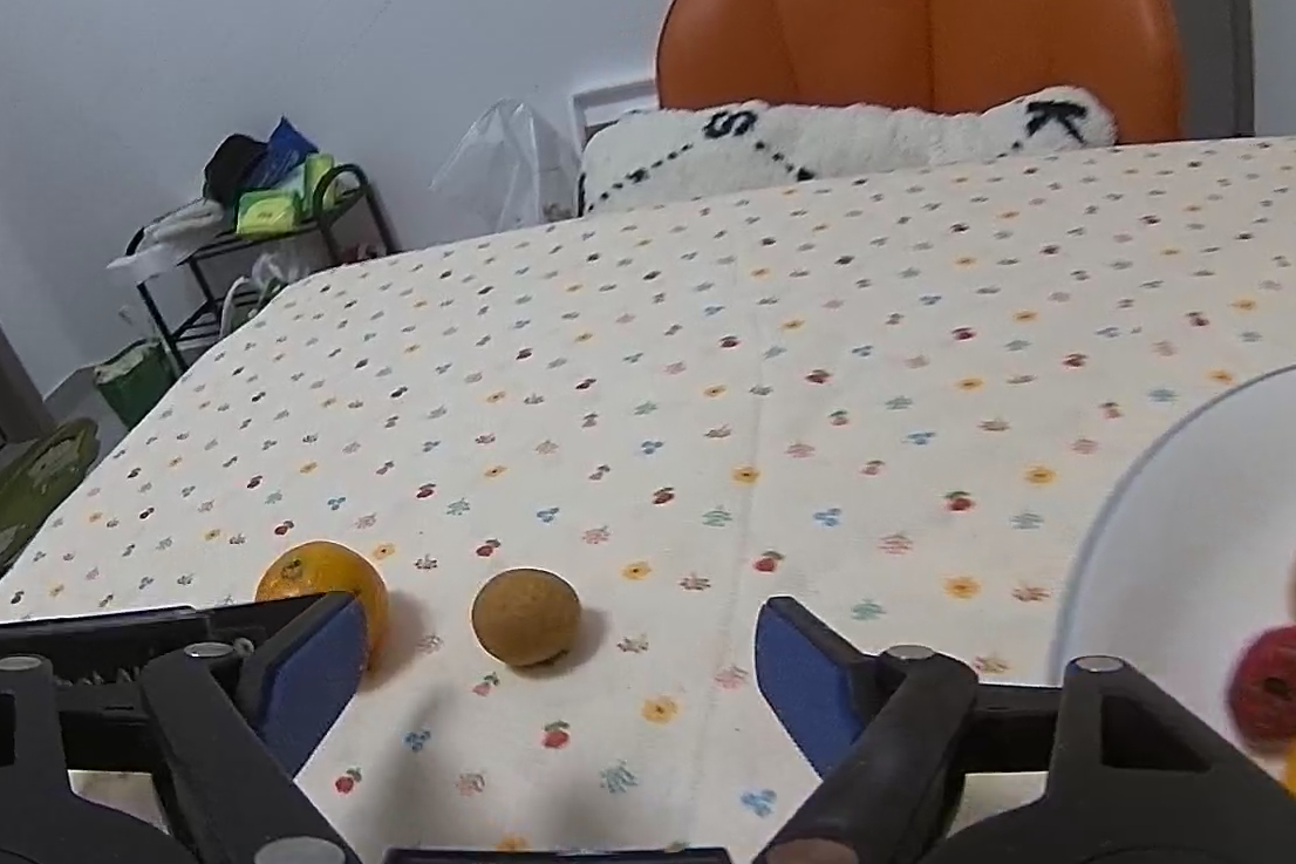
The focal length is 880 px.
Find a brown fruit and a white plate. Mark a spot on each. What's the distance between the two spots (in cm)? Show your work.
Brown fruit: pixel (523, 611), depth ≈ 21.5 cm
White plate: pixel (1187, 558), depth ≈ 14.9 cm
Difference across the image ≈ 14.4 cm
Depth difference = 21.5 − 14.9 = 6.6 cm
Straight-line distance = √(difference across the image² + depth difference²) = √(14.4² + 6.6²) = 15.8 cm
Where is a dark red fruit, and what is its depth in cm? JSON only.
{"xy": [1279, 686], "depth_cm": 11.8}
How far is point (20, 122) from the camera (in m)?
2.034
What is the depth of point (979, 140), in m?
0.568
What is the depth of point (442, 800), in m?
0.194
